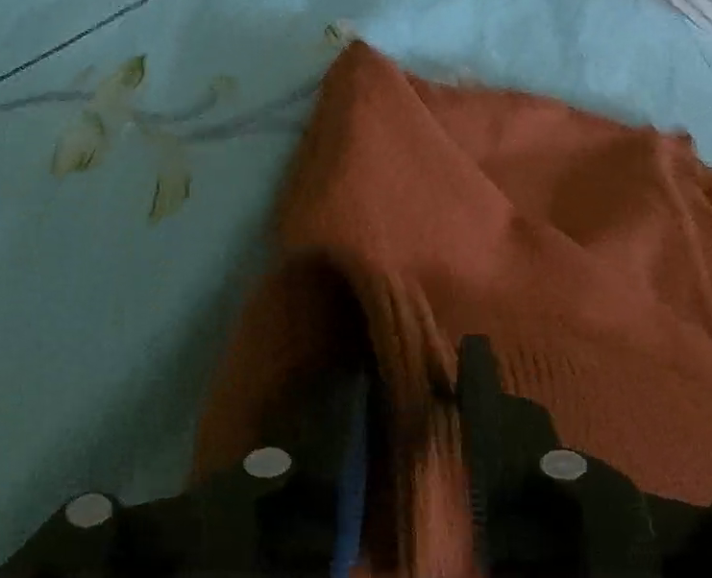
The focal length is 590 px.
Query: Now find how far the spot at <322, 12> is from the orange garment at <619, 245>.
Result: It's about 146 millimeters.
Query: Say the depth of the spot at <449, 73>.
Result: Roughly 231 millimeters from the viewpoint.
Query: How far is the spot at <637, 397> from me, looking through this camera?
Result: About 168 millimeters from the camera.
